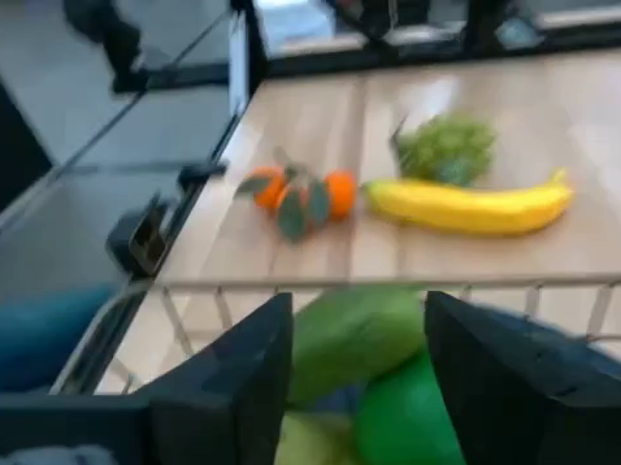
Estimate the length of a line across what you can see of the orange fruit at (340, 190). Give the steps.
Physical size ≈ 4.5 cm
Edge pixels: (337, 170), (346, 216)
Apparent size = sqrt((346 - 337)^2 + (216 - 170)^2) = 47 px
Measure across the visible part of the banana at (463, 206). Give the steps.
Physical size ≈ 16.9 cm
Edge pixels: (374, 211), (570, 200)
Apparent size = sqrt((570 - 374)^2 + (211 - 200)^2) = 196 px
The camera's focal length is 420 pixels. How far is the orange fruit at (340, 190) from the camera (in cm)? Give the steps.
Depth = focal length * physical size / apparent size = 420 * 4.5 / 47 = 40.2 cm
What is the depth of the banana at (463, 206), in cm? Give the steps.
Depth = focal length * physical size / apparent size = 420 * 16.9 / 196 = 36.2 cm
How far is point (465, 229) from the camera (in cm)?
36.5
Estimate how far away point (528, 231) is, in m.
0.36
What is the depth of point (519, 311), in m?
0.31
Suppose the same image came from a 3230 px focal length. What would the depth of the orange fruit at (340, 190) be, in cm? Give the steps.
Depth = focal length * physical size / apparent size = 3230 * 4.5 / 47 = 309.3 cm
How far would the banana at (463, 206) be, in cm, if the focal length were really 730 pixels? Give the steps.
Depth = focal length * physical size / apparent size = 730 * 16.9 / 196 = 62.9 cm
